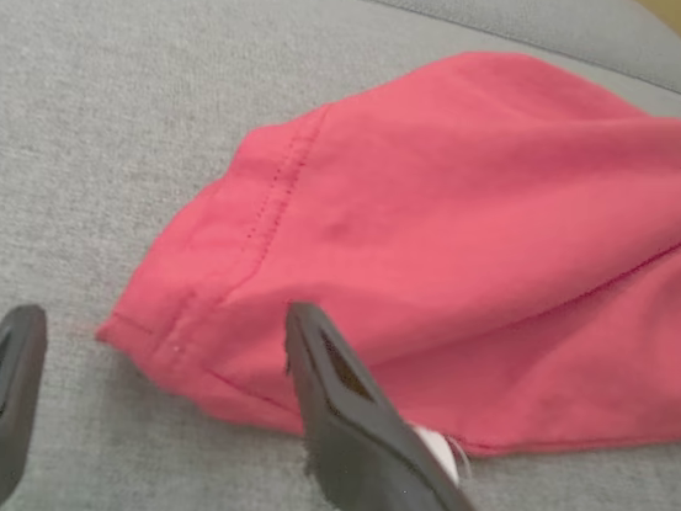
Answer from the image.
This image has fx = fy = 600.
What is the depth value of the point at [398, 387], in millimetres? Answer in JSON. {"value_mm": 145}
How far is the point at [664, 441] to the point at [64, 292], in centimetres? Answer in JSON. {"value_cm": 15.5}
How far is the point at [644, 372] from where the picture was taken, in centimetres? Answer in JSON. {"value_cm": 17.0}
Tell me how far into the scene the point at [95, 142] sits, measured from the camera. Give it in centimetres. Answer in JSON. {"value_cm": 16.5}
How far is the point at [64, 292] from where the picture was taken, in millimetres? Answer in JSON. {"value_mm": 127}
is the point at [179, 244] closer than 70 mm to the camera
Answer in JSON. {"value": false}
